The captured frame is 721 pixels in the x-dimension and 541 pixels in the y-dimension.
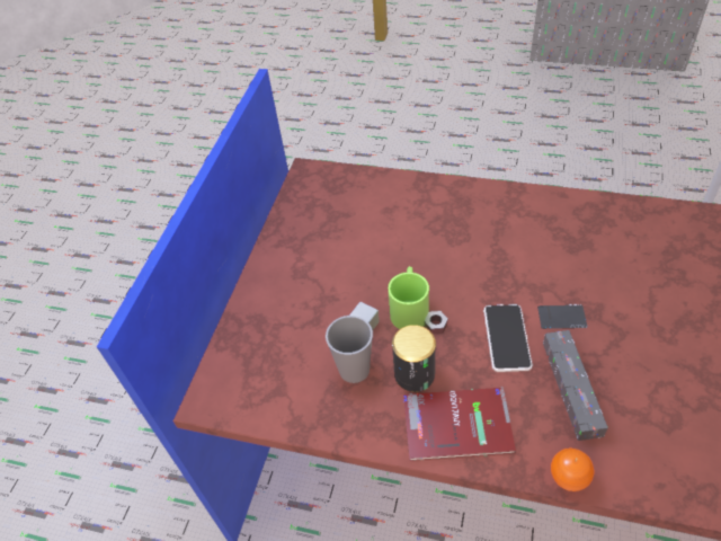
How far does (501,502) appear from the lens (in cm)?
172.5

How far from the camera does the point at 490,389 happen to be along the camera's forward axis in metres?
1.180

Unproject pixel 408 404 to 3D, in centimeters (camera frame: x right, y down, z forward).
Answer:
(8.4, 23.4, 117.4)

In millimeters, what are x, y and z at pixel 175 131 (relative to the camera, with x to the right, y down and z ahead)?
(-783, -588, 2832)

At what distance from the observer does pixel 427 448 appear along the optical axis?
1119 mm

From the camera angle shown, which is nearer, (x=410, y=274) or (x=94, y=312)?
(x=410, y=274)

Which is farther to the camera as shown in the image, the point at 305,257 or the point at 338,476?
the point at 338,476

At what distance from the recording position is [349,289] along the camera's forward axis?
136.2 cm

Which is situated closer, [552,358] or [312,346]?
[552,358]

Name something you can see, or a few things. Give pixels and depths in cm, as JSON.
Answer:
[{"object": "box", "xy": [575, 386], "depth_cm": 114.5}, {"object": "can", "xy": [414, 357], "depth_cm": 111.7}, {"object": "card", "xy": [561, 317], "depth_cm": 127.9}, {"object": "nut", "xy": [436, 317], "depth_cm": 128.7}]

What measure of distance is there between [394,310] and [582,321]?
1.173ft

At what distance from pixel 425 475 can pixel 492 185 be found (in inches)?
27.64

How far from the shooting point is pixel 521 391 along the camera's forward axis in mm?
1184

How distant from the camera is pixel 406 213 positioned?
148.8cm

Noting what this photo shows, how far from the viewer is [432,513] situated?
5.642 feet

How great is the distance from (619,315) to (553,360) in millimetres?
186

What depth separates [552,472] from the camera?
1.053 metres

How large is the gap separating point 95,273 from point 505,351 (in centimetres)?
163.7
